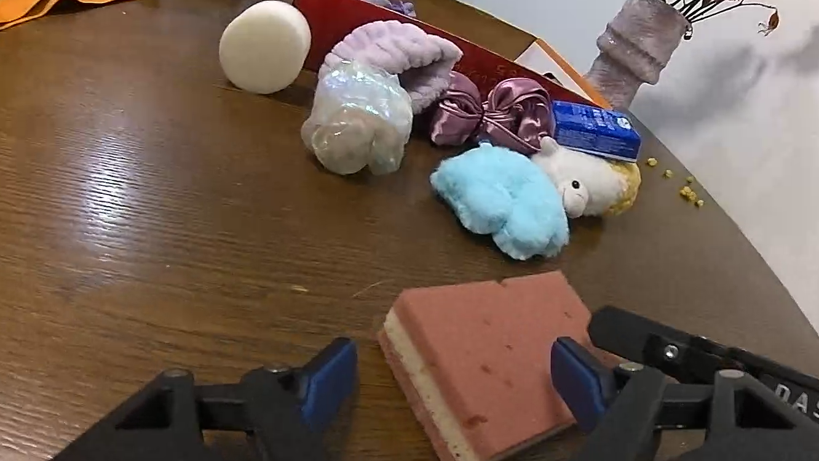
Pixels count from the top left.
**If the white foam cylinder near [265, 45] should be pushed toward the purple satin bow, do the fingers go on its right or left side in the camera image?**
left

**Would the purple satin bow have to shift right in the image to move horizontally toward the white foam cylinder near [265, 45]?**
no

**Suppose you stand behind the camera facing the same way. Which shoulder, right or left, is the blue tissue pack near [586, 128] farther from?**
left

**Suppose the photo is turned upside down. Does the white foam cylinder near [265, 45] end up nearer the top than the purple satin bow?**
no

